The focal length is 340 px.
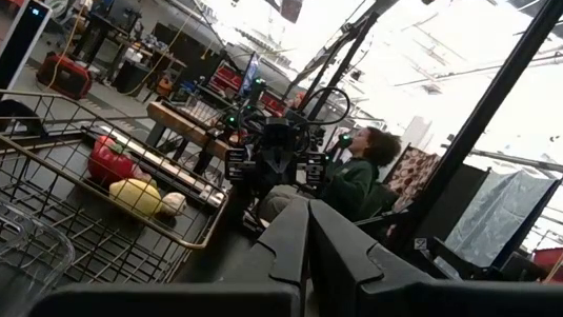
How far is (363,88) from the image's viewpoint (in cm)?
479.9

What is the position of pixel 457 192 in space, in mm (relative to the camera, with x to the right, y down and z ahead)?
(1713, 328, 3319)

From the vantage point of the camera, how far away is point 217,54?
4953mm

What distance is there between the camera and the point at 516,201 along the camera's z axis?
2551 millimetres

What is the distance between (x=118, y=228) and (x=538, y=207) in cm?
271.5

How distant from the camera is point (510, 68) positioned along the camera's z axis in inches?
30.36

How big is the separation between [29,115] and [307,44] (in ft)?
15.14

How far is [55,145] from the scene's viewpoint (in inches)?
24.23

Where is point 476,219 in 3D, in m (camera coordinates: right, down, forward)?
(1.686, 0.528, 2.945)

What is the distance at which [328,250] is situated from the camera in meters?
0.08

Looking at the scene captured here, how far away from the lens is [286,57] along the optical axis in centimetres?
492.8

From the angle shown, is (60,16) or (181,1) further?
(181,1)

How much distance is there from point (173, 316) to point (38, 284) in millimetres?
388

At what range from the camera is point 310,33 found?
491.4cm

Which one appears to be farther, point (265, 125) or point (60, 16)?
point (60, 16)

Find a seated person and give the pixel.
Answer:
[355,176]

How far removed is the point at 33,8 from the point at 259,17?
299.7cm

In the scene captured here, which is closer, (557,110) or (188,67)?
(557,110)
